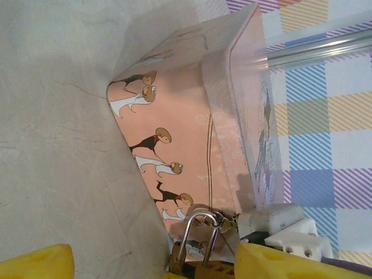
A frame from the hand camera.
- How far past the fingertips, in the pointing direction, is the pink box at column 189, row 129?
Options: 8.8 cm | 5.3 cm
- 8.8 cm
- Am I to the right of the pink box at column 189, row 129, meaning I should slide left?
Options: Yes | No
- No
